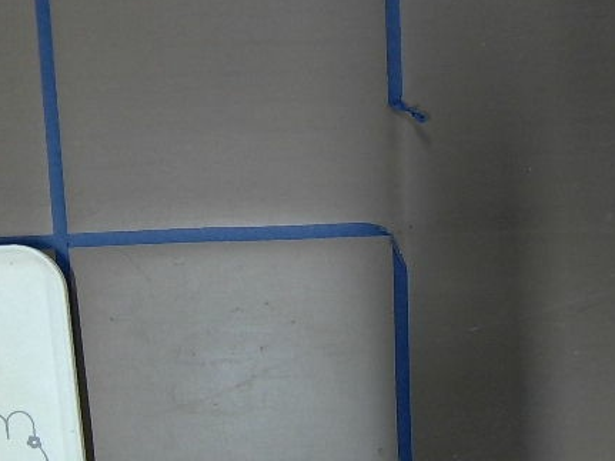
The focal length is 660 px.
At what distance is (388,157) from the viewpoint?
0.462 m

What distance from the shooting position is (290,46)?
46.3 centimetres

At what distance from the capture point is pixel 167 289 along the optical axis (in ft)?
1.582

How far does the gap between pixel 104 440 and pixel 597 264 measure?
37.8cm

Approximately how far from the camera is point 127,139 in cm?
47.8

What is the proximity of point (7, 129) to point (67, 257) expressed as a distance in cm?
9.8

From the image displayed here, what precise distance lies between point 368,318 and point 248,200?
0.120 metres

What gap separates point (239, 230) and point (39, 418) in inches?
7.96

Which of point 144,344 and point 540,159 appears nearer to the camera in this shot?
point 540,159

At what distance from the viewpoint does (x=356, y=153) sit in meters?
0.464

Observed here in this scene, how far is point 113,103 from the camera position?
1.564 feet

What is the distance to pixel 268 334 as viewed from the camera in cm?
47.8

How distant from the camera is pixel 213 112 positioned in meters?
0.471

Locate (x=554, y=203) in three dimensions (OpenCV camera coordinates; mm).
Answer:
(173, -19, 453)

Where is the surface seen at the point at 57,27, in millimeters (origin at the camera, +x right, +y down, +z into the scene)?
(-171, -139, 477)

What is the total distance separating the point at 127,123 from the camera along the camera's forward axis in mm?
477

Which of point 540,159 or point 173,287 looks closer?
point 540,159

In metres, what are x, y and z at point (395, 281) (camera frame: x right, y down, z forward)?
(0.063, 0.037, 0.467)

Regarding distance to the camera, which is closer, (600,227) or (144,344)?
(600,227)

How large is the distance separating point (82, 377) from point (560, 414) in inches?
13.71

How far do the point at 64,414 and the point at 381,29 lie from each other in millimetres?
356
